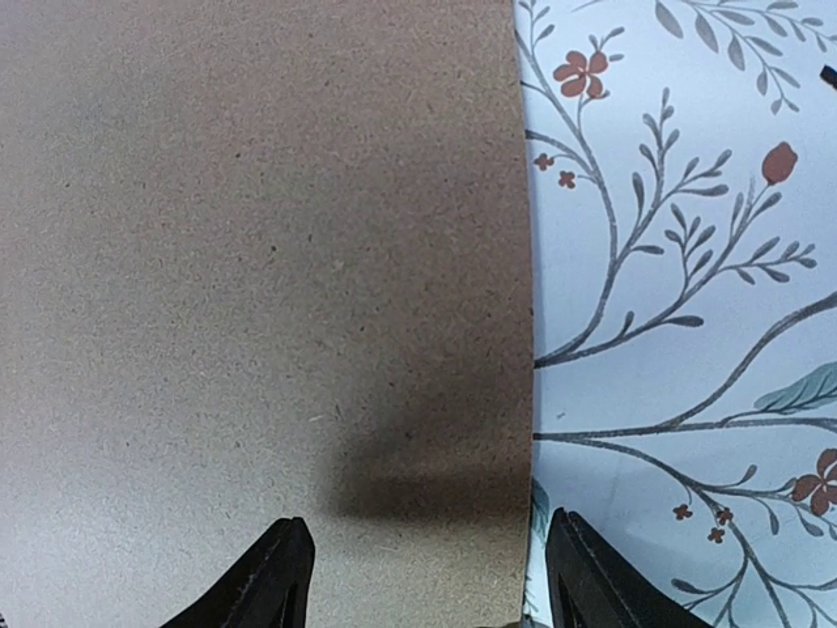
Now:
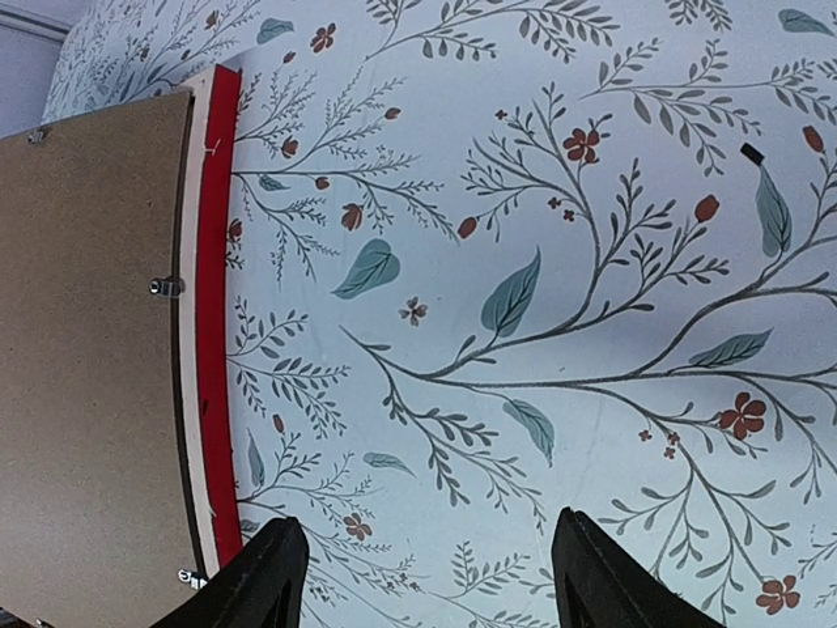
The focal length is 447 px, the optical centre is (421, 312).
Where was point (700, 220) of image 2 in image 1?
[770, 181]
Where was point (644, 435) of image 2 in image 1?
[681, 511]
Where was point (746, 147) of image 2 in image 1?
[827, 71]
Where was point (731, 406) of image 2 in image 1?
[811, 469]
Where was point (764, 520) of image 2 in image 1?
[833, 615]
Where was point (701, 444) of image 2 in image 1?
[763, 522]
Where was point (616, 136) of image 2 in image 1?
[633, 58]
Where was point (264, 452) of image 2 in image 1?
hidden
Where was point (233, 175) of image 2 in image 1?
hidden
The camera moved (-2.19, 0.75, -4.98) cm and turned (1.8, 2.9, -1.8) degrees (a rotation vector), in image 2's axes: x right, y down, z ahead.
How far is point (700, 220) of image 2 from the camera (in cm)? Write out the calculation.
Match in image 1: (770, 181)
Lens distortion: too large to triangulate
Depth ≈ 12.2 cm
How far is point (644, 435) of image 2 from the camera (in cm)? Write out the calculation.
Match in image 1: (681, 511)
Lens distortion: too large to triangulate
Depth ≈ 13.2 cm
